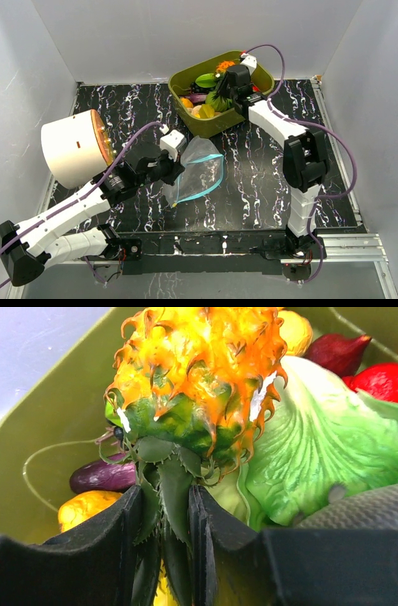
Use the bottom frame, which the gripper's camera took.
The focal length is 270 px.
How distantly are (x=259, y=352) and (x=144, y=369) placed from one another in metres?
0.056

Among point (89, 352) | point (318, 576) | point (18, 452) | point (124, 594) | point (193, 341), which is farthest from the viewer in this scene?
point (18, 452)

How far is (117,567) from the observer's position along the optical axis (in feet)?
0.254

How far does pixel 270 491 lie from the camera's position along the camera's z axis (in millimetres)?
207

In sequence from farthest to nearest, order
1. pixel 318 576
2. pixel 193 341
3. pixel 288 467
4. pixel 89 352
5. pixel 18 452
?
pixel 18 452 → pixel 89 352 → pixel 288 467 → pixel 193 341 → pixel 318 576

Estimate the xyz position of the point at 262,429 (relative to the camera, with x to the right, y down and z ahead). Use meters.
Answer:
(0.034, -0.015, 0.151)

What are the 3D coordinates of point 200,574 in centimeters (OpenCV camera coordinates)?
(0.0, 4.1, 9.4)

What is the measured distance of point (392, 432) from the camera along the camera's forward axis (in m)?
0.204

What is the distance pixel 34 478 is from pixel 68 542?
0.848 feet

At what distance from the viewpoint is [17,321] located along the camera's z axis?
31.6 centimetres

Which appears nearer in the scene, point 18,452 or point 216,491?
point 216,491

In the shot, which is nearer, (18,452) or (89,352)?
(89,352)

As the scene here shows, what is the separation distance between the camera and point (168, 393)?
12.6 cm

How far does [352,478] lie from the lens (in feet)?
0.633

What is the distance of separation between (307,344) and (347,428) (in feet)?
0.367

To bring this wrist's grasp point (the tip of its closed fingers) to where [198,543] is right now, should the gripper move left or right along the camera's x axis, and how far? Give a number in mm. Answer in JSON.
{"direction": "right", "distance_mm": 18}

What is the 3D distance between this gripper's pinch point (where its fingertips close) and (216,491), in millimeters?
79

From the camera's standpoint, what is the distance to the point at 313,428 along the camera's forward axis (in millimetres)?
202

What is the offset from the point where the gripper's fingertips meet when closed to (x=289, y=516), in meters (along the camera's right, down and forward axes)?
(0.084, 0.025, 0.051)

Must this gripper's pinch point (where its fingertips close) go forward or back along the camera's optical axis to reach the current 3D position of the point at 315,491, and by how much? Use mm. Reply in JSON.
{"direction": "forward", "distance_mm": 48}

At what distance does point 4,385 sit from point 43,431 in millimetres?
247

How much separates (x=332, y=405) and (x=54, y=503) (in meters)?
0.294

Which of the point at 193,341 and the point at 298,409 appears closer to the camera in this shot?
the point at 193,341

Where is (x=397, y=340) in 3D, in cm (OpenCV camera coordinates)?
(16.1, -9.4, 22.9)

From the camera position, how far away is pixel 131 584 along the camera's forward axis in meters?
0.102

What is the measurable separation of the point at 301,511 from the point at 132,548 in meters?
0.135

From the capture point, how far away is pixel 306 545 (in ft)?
0.112
